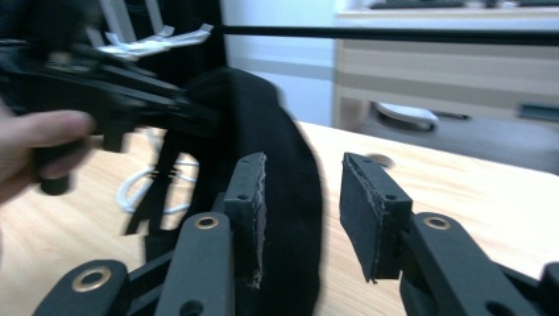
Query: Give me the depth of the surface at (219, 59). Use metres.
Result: 1.65
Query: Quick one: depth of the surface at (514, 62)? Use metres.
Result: 1.03
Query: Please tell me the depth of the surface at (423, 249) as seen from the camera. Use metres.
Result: 0.06
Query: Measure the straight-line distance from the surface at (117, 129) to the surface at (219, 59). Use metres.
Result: 1.59
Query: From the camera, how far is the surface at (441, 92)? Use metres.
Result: 1.23
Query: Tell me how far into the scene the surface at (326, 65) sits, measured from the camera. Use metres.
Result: 1.38
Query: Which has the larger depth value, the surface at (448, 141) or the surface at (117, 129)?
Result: surface at (448, 141)
